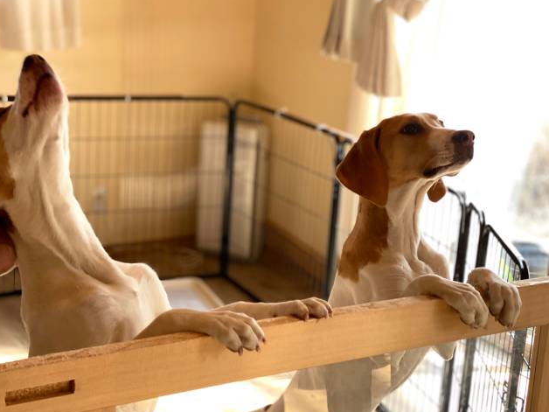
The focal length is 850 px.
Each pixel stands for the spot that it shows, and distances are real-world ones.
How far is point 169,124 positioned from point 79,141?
1.67ft

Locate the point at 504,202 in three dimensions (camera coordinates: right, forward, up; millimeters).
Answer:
(935, 3446, 14)

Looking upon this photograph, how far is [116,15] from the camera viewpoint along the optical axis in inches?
169

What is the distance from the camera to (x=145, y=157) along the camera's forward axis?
4.52m

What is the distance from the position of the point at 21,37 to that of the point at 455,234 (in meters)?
2.15

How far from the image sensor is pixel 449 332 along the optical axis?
1.41 m

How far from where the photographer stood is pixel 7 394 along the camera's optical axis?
1020mm

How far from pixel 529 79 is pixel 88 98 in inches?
72.1

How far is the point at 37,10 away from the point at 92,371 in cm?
313

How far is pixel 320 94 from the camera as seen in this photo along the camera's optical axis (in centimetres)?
417

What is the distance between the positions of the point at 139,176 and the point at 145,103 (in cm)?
38

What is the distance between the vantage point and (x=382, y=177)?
1676mm

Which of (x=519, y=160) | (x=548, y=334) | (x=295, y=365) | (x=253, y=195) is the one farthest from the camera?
(x=253, y=195)

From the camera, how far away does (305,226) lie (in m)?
4.27

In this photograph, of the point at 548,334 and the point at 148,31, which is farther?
the point at 148,31

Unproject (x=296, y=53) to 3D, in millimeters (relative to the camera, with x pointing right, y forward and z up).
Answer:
(115, 4348, 782)

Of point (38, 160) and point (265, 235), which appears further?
point (265, 235)

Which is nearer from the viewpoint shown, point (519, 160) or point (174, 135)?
point (519, 160)

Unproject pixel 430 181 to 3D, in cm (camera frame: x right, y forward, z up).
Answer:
(31, 171, 5)

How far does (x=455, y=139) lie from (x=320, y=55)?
261 centimetres

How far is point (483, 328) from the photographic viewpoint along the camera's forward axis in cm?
144

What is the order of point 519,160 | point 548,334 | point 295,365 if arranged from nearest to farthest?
point 295,365 → point 548,334 → point 519,160

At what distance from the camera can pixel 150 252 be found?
176 inches
